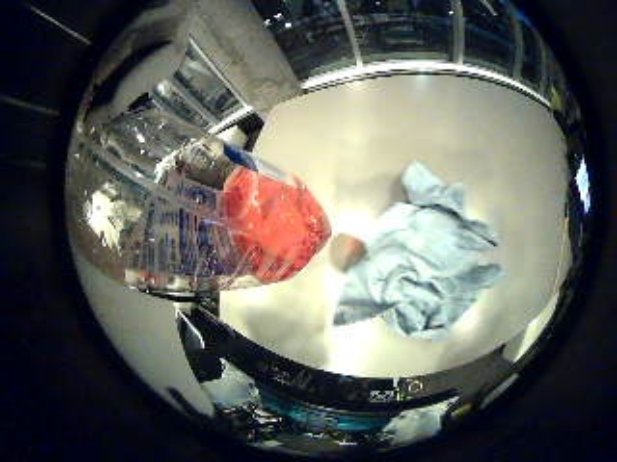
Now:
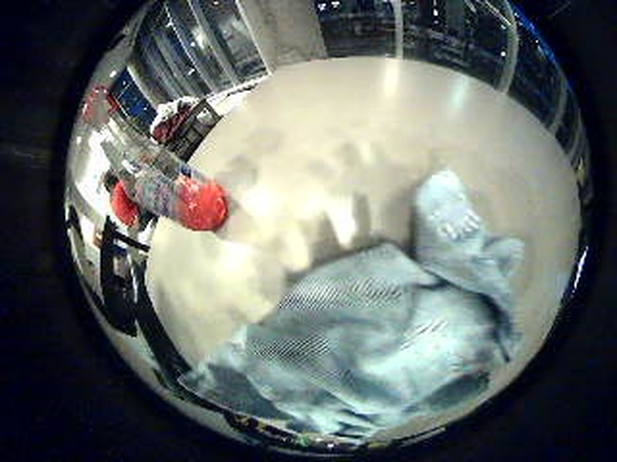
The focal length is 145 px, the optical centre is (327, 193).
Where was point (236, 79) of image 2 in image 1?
[214, 119]
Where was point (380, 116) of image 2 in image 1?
[371, 139]
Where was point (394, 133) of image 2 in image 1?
[382, 148]
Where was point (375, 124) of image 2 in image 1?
[369, 145]
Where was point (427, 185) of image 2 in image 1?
[406, 172]
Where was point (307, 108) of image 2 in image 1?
[322, 144]
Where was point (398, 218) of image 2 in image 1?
[397, 191]
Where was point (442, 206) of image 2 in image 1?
[415, 179]
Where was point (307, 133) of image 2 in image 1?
[333, 162]
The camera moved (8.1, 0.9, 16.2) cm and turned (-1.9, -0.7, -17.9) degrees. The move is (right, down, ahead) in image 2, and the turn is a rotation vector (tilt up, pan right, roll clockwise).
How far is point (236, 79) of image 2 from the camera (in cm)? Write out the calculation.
Match in image 1: (214, 119)
Lens distortion: too large to triangulate
Estimated depth ≈ 200.6 cm
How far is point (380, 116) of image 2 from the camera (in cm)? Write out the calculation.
Match in image 1: (371, 139)
Lens distortion: too large to triangulate
Estimated depth ≈ 21.5 cm
